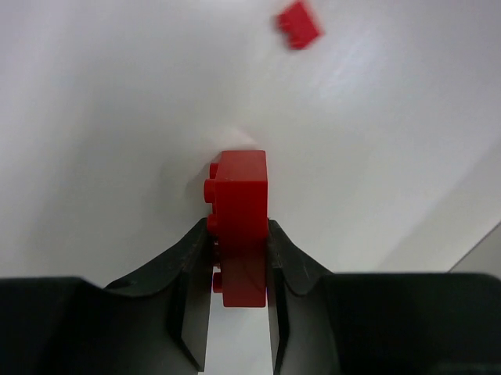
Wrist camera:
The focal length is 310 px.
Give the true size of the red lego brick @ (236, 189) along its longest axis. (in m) 0.069 m.
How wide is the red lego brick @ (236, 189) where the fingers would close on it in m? 0.024 m.
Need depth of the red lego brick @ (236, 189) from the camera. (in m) 0.110 m.
